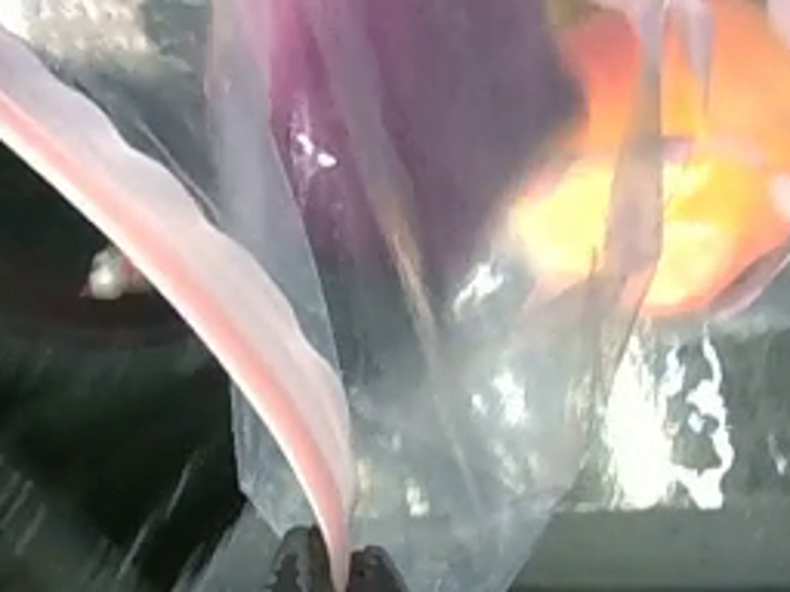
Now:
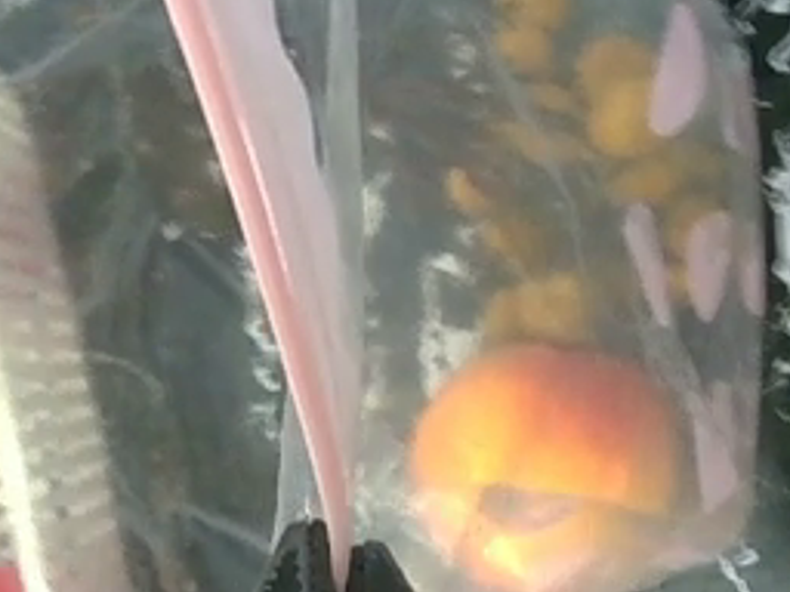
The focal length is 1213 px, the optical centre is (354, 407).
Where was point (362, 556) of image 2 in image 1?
on the gripper
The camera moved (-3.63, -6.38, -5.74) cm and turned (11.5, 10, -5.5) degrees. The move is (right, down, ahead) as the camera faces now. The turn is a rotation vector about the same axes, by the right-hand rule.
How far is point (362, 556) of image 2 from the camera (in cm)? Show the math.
Match in image 1: it moves with the camera, so can't triangulate
Depth by eye ≈ 13.5 cm
